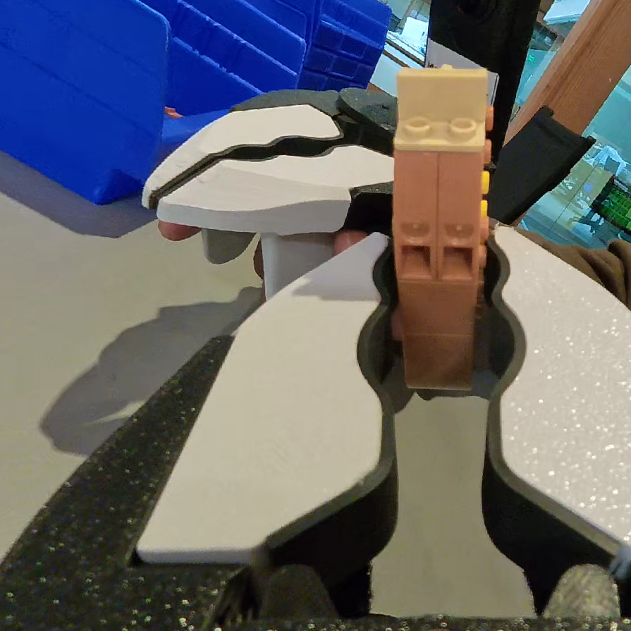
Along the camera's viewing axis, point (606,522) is 6 cm out.
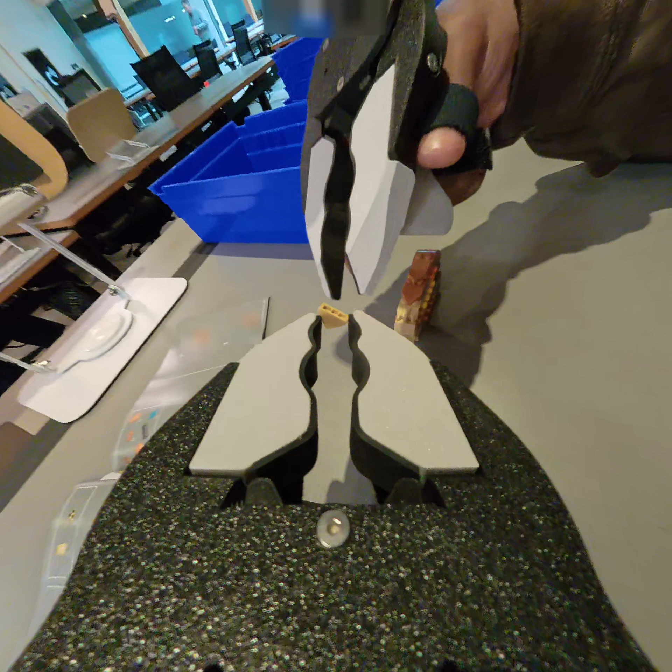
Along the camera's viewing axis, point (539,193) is 30 cm out.
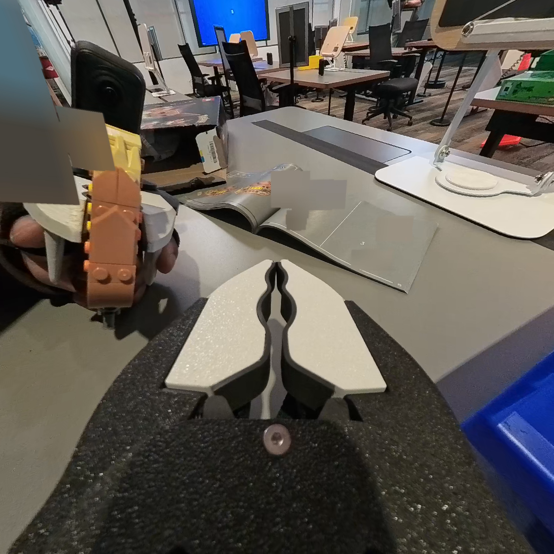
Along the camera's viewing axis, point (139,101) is 19 cm out.
